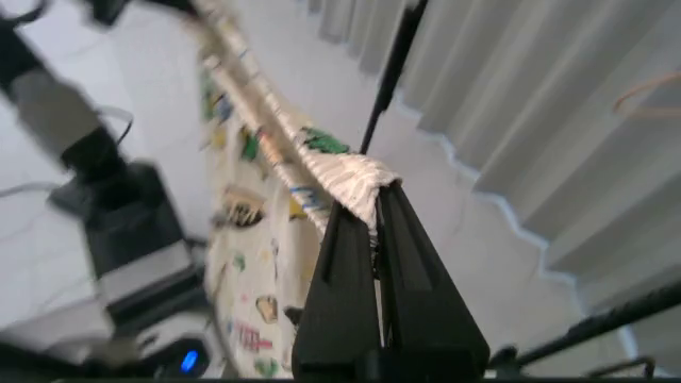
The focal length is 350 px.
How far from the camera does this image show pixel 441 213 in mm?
1398

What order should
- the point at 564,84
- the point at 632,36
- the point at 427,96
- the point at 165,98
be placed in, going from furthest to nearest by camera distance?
the point at 427,96, the point at 165,98, the point at 564,84, the point at 632,36

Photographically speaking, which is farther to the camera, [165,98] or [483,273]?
[165,98]

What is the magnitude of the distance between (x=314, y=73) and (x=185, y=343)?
5.170 ft

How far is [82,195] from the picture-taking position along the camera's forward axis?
0.55m

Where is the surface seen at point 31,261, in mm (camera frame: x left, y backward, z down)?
(873, -963, 201)

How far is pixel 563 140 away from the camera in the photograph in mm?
1188

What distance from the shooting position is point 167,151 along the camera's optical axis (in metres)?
1.30

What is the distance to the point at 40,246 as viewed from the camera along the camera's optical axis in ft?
3.25

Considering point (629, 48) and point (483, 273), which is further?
point (483, 273)

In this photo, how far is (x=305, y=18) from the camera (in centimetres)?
218.6

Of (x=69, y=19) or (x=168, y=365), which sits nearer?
(x=168, y=365)

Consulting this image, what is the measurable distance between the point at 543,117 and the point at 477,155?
13.62 inches

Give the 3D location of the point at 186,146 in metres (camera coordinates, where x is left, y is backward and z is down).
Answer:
(0.588, -1.330, -0.174)

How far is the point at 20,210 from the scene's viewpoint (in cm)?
104.9

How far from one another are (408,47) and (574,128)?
704 millimetres

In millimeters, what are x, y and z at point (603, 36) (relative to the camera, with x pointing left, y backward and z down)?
(-779, -991, -452)

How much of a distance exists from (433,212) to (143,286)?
1.11 m

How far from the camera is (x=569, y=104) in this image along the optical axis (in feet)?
3.71

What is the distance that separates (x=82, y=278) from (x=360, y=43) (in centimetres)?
166.7

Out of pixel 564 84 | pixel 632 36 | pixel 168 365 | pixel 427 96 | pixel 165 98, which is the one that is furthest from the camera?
pixel 427 96

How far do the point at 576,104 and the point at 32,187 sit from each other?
70.78 inches

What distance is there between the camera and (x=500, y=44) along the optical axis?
129.0 cm
